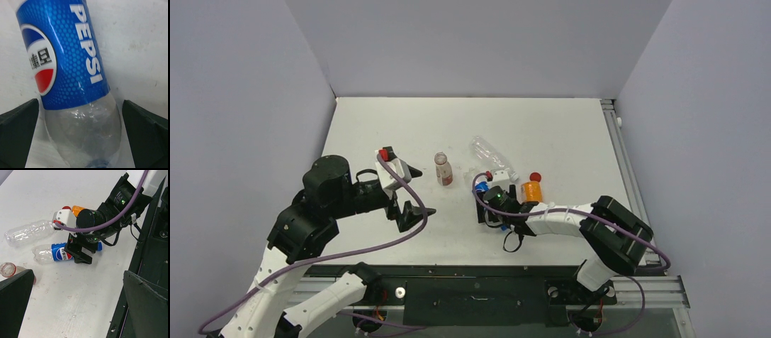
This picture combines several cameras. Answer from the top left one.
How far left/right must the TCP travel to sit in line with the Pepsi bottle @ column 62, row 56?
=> Left by 11 millimeters
